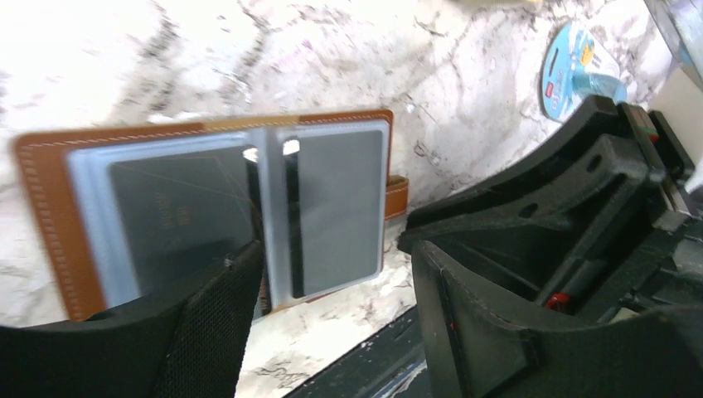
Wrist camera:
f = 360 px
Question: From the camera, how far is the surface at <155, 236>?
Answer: approx. 136mm

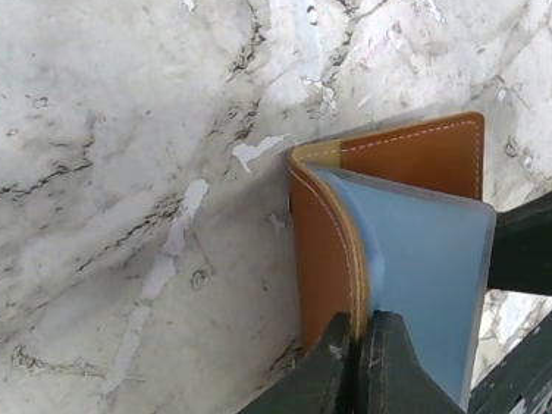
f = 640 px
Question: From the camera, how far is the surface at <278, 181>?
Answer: approx. 198mm

